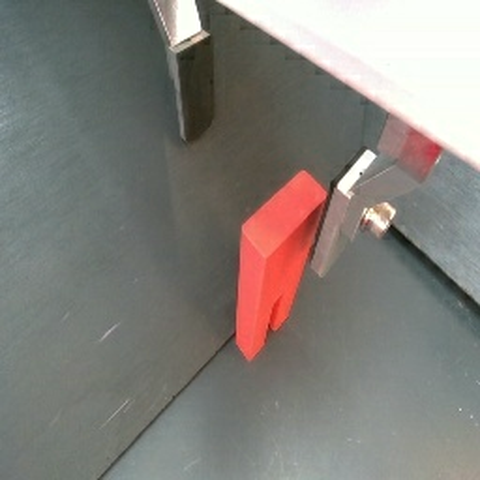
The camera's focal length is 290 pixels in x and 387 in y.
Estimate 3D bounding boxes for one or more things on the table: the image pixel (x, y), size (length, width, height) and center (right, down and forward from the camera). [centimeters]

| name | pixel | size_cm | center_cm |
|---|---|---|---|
| red arch block | [276, 240] | [4.1, 1.6, 10.1] | [1.8, 2.1, 16.7] |

